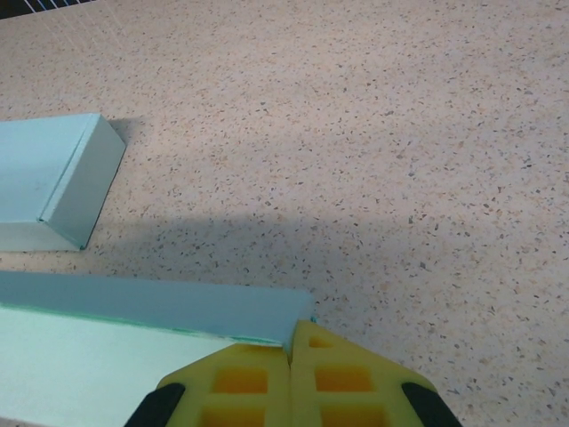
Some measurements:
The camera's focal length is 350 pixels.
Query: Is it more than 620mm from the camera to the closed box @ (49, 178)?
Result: Nope
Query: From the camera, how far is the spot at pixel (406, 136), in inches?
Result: It's roughly 10.2in from the lens.
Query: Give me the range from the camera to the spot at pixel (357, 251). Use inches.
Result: 8.7in from the camera.
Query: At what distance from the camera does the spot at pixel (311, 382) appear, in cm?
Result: The camera is 6.4cm from the spot at pixel (311, 382).
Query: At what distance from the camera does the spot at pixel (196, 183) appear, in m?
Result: The camera is 0.276m from the spot at pixel (196, 183).
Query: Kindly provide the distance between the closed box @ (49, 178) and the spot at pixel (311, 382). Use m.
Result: That's roughly 0.261m.
